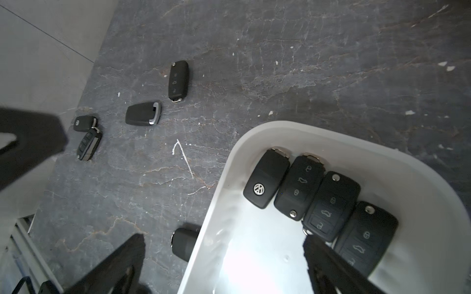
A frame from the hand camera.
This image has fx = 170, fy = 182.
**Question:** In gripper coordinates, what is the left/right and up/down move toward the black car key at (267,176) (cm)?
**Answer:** Right by 4.6 cm, then down by 2.5 cm

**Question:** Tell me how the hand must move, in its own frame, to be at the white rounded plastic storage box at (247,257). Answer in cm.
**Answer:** Right by 2.4 cm, then down by 10.9 cm, then forward by 5.8 cm

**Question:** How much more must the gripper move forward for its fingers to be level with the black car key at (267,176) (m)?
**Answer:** 0.094 m

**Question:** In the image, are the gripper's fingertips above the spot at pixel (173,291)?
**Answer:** Yes

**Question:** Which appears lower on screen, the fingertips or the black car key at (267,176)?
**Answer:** The fingertips

